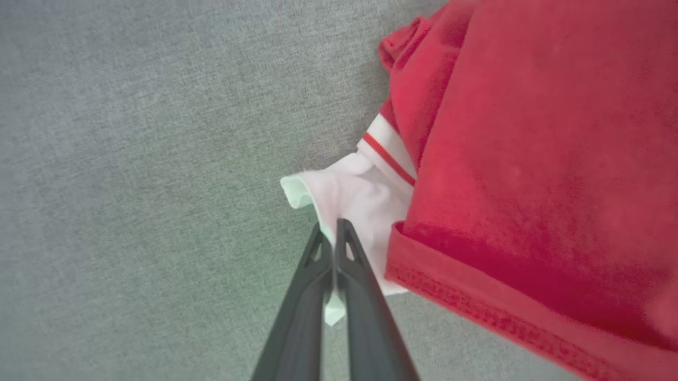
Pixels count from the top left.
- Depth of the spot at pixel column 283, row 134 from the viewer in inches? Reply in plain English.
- The depth is 5.9 in.
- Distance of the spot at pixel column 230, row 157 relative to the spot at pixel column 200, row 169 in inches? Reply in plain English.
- approx 0.7 in
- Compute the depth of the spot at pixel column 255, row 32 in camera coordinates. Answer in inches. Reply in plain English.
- Close to 5.9 in.
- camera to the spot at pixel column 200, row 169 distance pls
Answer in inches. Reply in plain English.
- Estimated at 5.9 in.
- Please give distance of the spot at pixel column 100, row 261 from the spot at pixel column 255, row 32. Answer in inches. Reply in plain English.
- ~6.5 in
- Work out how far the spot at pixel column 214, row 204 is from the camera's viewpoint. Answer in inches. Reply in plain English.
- About 5.9 in.
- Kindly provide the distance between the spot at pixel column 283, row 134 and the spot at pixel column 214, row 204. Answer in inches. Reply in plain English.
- They're about 2.2 in apart.
